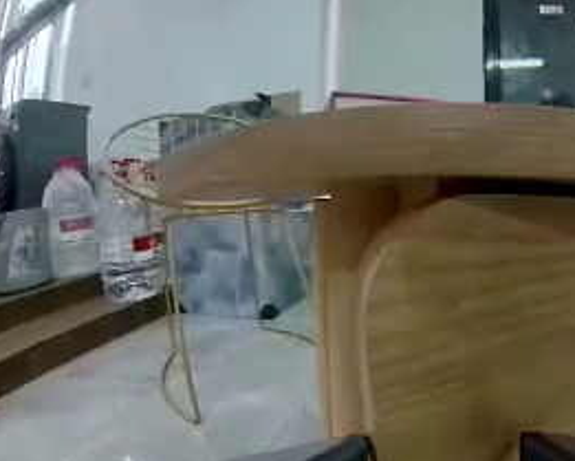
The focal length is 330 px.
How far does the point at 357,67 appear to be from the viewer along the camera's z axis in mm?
1810

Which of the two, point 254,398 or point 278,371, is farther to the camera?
point 278,371

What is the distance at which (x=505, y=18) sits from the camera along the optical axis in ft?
2.21

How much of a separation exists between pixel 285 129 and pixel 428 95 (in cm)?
183.0

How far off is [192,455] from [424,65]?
1899 mm

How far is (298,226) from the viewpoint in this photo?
1.57 metres

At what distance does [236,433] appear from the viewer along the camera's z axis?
0.65 metres

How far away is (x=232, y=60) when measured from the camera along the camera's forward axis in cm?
199.7

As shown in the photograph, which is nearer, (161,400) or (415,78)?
(161,400)

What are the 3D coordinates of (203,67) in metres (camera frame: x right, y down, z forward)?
(-0.555, -0.973, 2.101)

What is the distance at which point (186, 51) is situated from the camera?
7.115ft

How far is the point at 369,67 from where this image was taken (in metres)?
1.78

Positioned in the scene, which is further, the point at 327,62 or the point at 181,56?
the point at 181,56

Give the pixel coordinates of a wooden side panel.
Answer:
(470, 356)

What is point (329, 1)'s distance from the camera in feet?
5.90

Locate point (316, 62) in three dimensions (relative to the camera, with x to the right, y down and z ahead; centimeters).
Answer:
(9.9, -88.2, 174.6)

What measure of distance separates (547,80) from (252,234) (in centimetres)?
110.7

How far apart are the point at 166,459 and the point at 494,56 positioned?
1.17m
